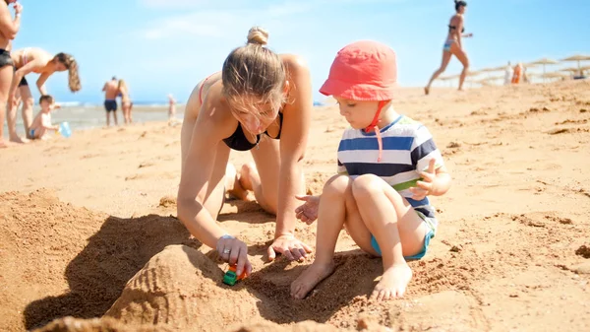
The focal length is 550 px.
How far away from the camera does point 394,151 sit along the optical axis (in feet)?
7.45

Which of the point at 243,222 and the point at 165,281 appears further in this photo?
the point at 243,222

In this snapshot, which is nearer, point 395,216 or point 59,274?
point 395,216

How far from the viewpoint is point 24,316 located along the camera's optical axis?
2436mm

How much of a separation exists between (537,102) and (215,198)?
506 cm

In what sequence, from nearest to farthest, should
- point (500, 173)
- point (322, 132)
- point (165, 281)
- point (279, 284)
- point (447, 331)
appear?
1. point (447, 331)
2. point (165, 281)
3. point (279, 284)
4. point (500, 173)
5. point (322, 132)

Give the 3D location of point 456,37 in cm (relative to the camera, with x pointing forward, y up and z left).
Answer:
(1002, 234, -297)

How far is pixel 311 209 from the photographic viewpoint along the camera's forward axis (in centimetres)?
250

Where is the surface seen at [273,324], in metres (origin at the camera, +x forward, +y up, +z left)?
(1.79, -0.52, 0.07)

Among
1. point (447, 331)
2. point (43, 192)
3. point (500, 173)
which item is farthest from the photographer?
point (500, 173)

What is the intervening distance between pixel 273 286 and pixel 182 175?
2.28 ft

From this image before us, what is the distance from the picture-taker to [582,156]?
13.7ft

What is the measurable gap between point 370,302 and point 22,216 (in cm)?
212

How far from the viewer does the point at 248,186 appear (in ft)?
13.5

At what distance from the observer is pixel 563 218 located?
2705 mm

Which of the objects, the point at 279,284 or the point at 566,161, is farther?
the point at 566,161

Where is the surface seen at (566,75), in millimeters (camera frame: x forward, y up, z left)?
(18109, 2998, -9010)

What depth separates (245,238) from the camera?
124 inches

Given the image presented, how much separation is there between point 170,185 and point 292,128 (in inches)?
82.3

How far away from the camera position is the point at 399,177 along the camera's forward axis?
2.31 m

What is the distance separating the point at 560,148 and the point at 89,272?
3724 mm

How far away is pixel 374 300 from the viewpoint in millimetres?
2027

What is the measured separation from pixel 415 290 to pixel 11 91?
25.6ft
